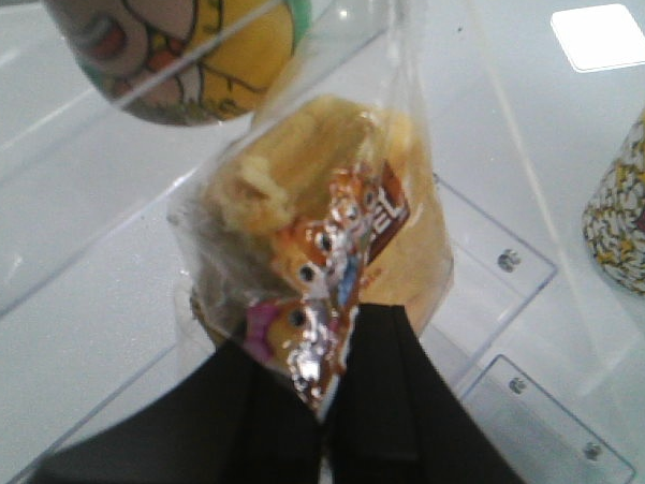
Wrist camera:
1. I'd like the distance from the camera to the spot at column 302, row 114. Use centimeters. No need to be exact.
Approx. 12 centimeters
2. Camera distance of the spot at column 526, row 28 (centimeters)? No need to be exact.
Approx. 43 centimeters
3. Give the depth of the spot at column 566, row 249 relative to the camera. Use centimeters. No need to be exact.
Approx. 34 centimeters
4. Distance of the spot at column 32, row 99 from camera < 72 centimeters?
Yes
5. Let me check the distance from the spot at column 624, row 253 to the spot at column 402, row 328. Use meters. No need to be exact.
Approx. 0.25 meters
